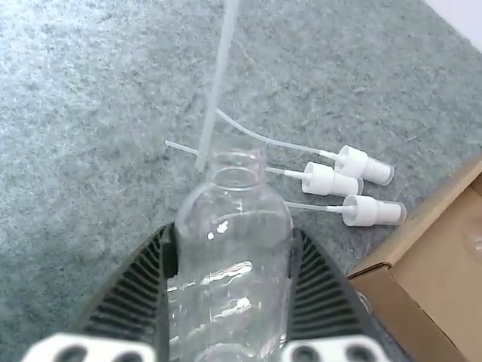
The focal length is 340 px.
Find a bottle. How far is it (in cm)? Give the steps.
Position in the image: (233, 222)
Edges: (178, 249), (289, 249)
Size in pixels = 289 - 178 = 111 px
Actual size ~ 4.4 cm
Distance from the camera = focal length * actual size / size in pixels = 340 * 4.4 / 111 = 13.5 cm
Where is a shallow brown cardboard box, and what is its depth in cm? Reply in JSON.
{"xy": [420, 280], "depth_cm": 23.5}
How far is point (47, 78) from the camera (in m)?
0.252
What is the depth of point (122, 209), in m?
0.220
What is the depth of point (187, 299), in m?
0.135
